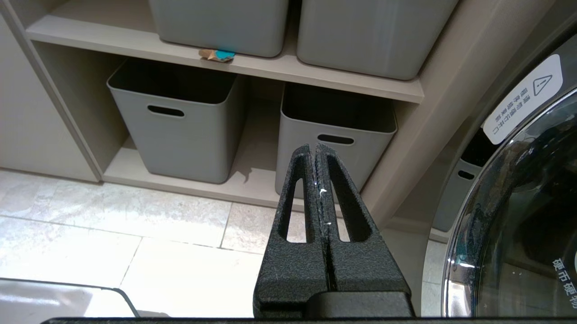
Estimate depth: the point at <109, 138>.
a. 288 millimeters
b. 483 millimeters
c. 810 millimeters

c.

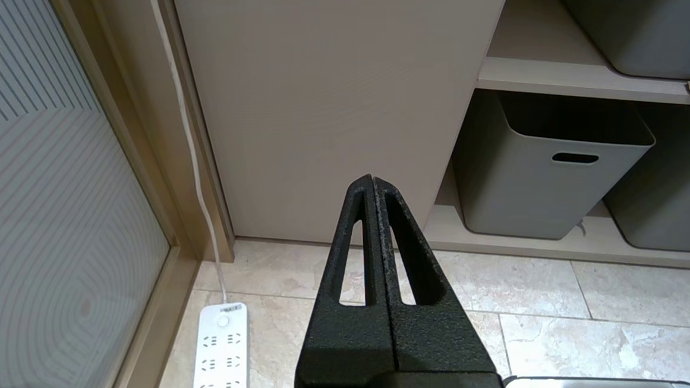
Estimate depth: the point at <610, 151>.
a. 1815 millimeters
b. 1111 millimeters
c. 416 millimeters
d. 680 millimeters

d.

